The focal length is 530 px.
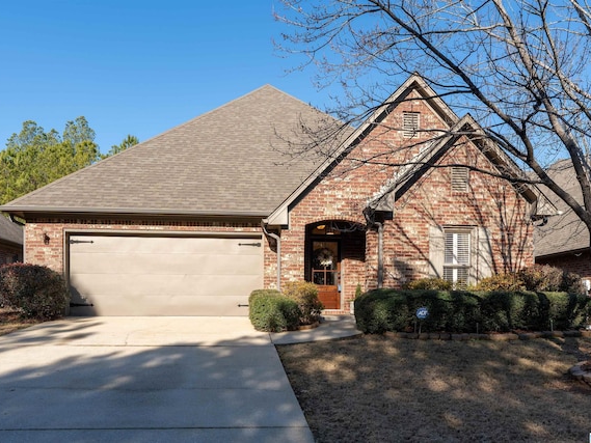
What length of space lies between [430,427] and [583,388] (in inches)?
115

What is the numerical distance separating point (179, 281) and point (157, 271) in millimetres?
637

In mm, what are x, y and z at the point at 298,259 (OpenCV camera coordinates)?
(76, 958, 13216)

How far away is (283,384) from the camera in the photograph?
23.3 ft

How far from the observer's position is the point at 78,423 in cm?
545

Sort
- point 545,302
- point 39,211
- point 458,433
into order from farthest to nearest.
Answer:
point 39,211
point 545,302
point 458,433

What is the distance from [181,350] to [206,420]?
3654mm

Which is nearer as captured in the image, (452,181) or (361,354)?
(361,354)

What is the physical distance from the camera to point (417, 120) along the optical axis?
1361cm

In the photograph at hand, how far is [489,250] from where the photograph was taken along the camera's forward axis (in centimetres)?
1310

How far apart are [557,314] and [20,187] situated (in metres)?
31.0

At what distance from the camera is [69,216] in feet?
44.5

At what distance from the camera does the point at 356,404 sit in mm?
6350

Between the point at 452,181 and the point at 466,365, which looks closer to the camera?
the point at 466,365

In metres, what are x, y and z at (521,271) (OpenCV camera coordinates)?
(5.33, 1.17, 12.61)

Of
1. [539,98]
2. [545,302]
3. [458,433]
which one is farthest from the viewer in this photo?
[545,302]

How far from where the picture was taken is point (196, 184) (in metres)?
14.6

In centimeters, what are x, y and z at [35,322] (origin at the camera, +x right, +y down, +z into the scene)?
(-595, 231, 1201)

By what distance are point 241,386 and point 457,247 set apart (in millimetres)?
7966

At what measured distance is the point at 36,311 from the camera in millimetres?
12203

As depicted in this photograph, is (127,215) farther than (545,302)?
Yes

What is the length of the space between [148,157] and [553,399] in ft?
41.0

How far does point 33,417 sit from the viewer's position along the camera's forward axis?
5583 mm
